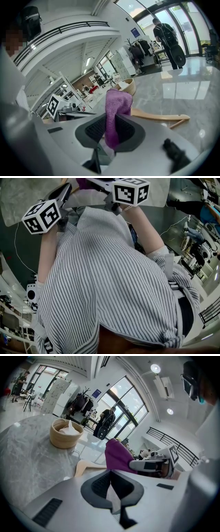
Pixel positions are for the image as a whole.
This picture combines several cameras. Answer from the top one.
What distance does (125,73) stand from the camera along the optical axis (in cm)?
324.0

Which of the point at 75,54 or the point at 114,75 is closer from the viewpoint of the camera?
the point at 75,54

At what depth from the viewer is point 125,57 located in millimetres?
2554

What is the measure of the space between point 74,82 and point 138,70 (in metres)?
5.263

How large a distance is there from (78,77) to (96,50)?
9.715 ft

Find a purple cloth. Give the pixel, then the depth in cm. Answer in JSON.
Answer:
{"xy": [118, 101], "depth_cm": 10.6}

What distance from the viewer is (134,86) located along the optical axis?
0.379m

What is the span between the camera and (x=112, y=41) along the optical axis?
265.2 centimetres

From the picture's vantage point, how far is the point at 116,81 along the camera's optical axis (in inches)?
177.05

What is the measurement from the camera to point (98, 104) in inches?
22.28

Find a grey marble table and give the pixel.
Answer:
(178,90)

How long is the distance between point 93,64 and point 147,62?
15.160ft

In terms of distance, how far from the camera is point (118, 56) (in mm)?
2798

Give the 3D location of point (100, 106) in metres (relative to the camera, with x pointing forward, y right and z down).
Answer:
(0.508, -0.112, 0.186)

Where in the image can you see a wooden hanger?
[157, 116]

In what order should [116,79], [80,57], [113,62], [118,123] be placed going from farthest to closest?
[116,79] > [113,62] > [80,57] > [118,123]

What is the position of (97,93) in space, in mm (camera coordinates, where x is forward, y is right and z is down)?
(3697, -1001, 328)

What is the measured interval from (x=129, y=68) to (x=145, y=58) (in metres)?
0.998

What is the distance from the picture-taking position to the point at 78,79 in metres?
4.430

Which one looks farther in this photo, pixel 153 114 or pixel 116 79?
pixel 116 79
